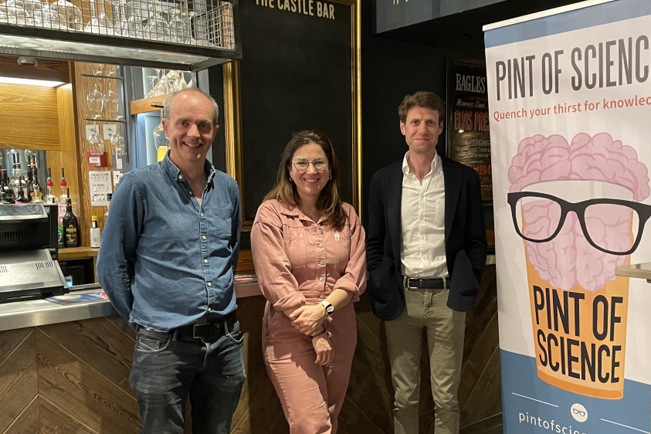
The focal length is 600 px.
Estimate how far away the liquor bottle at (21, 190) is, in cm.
493.8
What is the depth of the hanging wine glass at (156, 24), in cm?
266.6
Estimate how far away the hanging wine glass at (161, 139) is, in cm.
386.4
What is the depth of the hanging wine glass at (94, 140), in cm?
507.4
